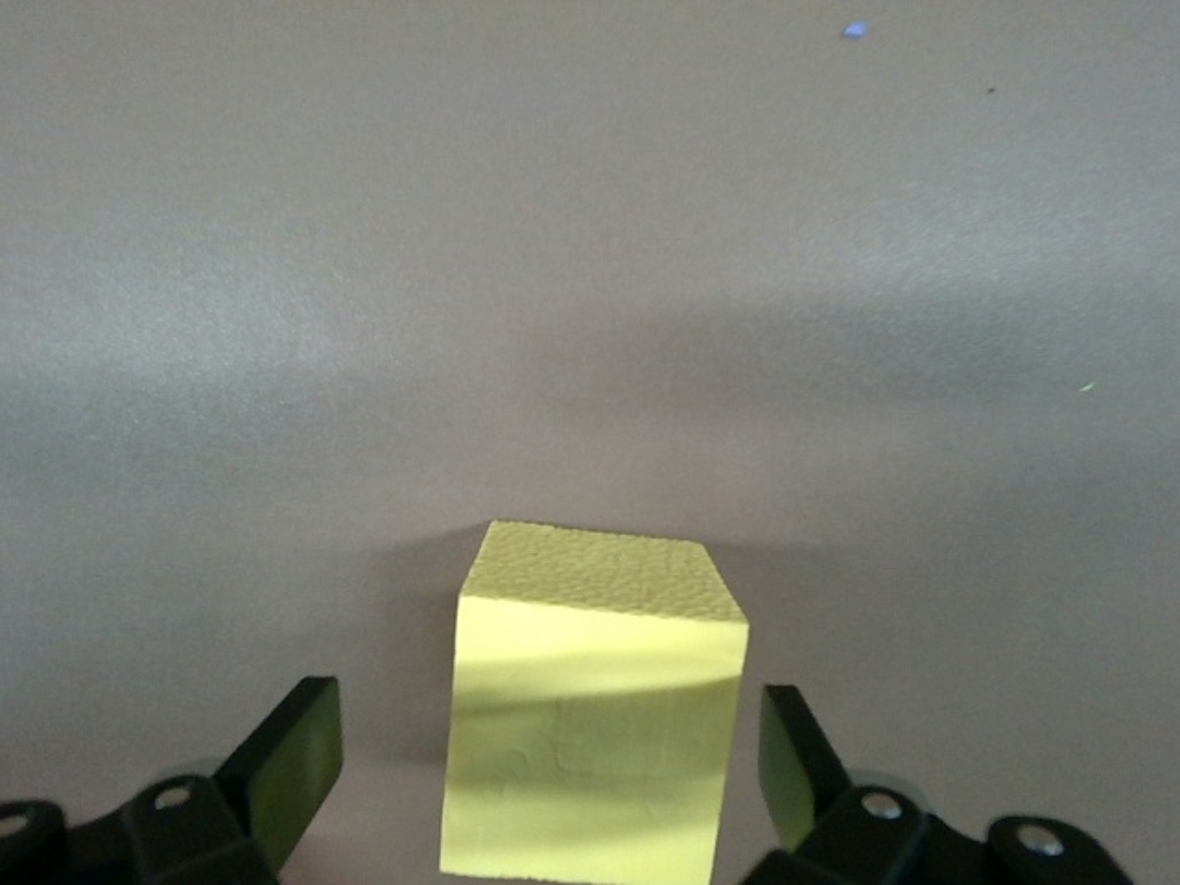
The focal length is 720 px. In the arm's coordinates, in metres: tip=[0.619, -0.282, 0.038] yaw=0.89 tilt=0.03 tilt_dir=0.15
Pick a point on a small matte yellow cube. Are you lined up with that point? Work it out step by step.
Small matte yellow cube: at (600, 644)
Spot straight below the gripper: (551, 720)
Offset right in the image ≈ 0.011 m
Offset up in the image ≈ 0.026 m
Image right, in the arm's axes = (cos(yaw), sin(yaw)) = (cos(0.89), sin(0.89)) = (0.629, 0.777)
Image up, in the arm's axes = (-sin(yaw), cos(yaw)) = (-0.777, 0.629)
Move = offset right × image right + offset up × image up = 0.011 × (0.629, 0.777) + 0.026 × (-0.777, 0.629) = (-0.013, 0.025) m
New position = tip + move = (0.619, -0.282) + (-0.013, 0.025) = (0.606, -0.257) m
Length of the move = √((-0.013)² + 0.025²) = 0.028 m
Lined up (within 0.02 m)? 0.028 ≥ 0.02, so no
